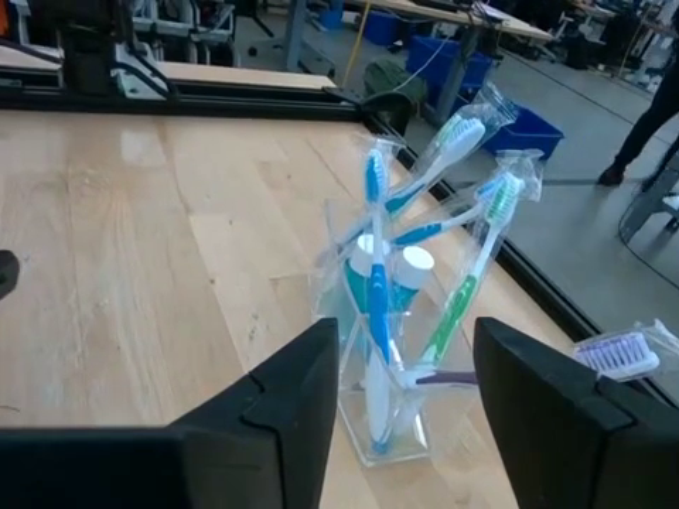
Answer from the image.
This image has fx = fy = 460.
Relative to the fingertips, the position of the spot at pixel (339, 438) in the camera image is lower.
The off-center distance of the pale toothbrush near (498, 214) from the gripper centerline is 0.072 meters right.
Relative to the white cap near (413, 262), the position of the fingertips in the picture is lower.
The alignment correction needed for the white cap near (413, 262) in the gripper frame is 0.023 meters right and 0.053 meters down.
